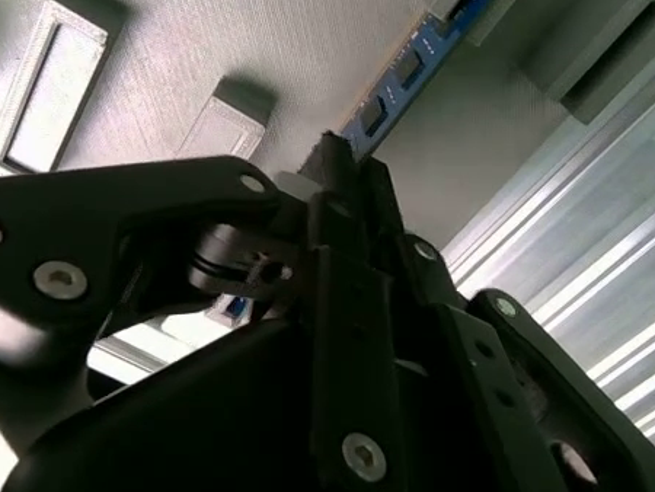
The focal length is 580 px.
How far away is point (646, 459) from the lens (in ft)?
0.319

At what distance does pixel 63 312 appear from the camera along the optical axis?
0.227 feet

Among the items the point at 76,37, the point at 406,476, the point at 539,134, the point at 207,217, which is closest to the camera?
the point at 406,476

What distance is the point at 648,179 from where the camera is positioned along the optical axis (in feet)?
0.611

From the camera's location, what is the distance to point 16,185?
8.3 centimetres

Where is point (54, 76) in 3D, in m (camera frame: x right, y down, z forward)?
(-0.073, -0.046, 0.149)

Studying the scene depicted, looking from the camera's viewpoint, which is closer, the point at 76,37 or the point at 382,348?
the point at 382,348

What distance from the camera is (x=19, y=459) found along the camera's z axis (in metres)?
0.060

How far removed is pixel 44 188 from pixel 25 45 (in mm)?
93

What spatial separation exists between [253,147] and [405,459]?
0.107 m

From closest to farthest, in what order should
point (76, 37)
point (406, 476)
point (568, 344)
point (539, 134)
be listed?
1. point (406, 476)
2. point (76, 37)
3. point (539, 134)
4. point (568, 344)

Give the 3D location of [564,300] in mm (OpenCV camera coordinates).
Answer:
(86, 20, 214)

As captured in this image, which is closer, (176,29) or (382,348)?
(382,348)

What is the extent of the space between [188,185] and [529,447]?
68 mm

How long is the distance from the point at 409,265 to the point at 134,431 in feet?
0.232

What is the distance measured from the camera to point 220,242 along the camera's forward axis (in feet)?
0.348

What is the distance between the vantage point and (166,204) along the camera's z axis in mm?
95

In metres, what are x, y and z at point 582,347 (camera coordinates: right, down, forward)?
(0.098, 0.039, 0.227)

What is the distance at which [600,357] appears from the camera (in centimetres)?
23.0

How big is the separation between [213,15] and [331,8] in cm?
3.2

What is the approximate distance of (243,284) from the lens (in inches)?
4.44

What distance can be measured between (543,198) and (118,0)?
0.142m
